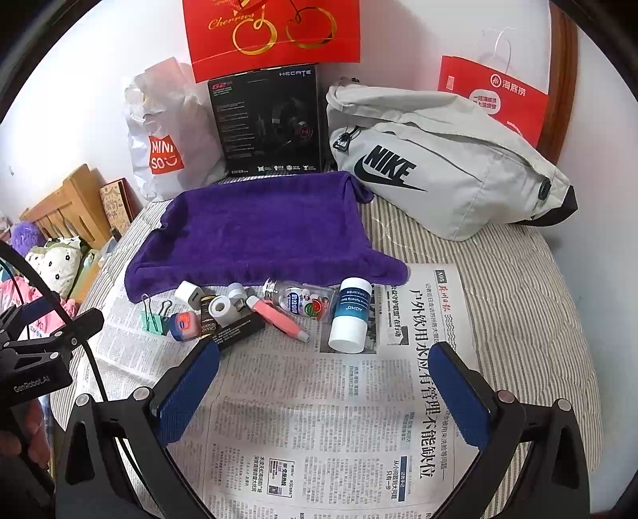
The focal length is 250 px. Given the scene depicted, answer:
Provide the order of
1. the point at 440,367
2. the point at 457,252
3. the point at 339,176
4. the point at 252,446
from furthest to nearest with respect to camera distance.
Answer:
the point at 339,176 > the point at 457,252 > the point at 252,446 > the point at 440,367

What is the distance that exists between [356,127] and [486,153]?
23.8 centimetres

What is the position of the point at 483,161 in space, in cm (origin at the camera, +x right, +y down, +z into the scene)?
(20.0, -13.8, 23.7)

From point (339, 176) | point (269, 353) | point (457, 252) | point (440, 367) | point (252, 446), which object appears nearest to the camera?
point (440, 367)

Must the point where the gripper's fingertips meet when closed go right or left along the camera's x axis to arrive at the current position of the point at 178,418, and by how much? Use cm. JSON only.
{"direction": "left", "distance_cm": 5.2}

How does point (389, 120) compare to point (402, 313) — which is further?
point (389, 120)

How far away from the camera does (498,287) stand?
0.925 feet

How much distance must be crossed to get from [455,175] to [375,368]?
25.6 cm

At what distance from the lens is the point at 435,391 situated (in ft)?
0.669

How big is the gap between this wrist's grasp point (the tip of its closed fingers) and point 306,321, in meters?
0.145

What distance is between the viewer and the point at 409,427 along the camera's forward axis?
18.4 centimetres

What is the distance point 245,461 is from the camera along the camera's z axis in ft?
0.550

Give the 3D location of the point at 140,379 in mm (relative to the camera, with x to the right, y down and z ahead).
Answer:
(-223, 131, 213)

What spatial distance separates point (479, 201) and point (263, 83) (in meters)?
0.396

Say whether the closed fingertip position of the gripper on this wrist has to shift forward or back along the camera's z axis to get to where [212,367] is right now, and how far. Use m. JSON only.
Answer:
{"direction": "back", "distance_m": 0.032}

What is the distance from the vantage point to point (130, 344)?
248mm

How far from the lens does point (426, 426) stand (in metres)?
0.183

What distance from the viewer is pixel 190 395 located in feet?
0.245

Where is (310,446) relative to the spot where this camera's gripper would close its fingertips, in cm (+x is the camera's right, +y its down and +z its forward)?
(-1.3, 12.0, 5.0)

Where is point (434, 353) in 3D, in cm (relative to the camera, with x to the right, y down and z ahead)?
(5.0, 3.7, 9.9)

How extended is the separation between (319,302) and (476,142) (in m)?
0.277

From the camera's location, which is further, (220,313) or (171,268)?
(171,268)

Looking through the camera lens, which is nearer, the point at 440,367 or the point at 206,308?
the point at 440,367

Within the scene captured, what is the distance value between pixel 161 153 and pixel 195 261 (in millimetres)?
245

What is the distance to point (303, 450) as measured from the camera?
177 millimetres

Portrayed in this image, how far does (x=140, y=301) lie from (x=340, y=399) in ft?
1.028

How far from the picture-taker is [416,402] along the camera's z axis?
7.82 inches
